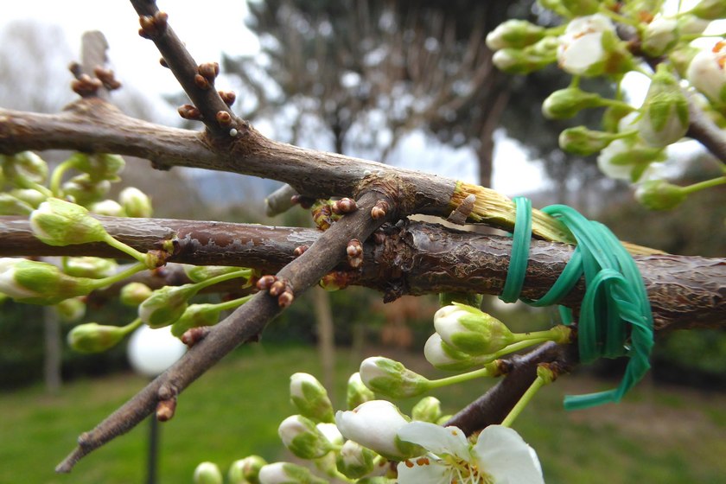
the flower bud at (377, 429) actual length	2 centimeters
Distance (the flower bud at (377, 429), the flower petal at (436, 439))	1 centimeter
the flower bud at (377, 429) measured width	1 centimeter
